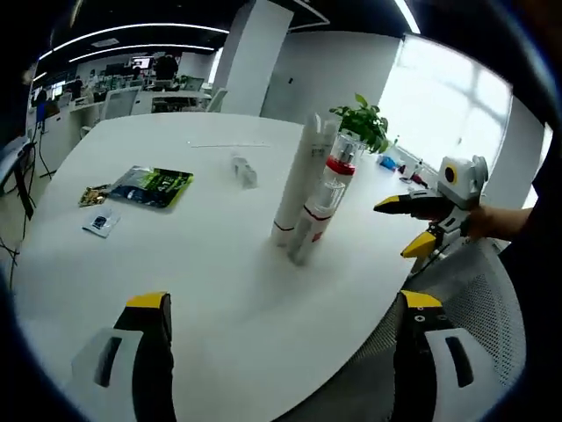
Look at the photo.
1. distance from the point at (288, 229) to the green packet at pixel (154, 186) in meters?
0.253 m.
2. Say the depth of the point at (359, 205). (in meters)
0.464 m.
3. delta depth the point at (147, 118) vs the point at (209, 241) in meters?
0.404 m.
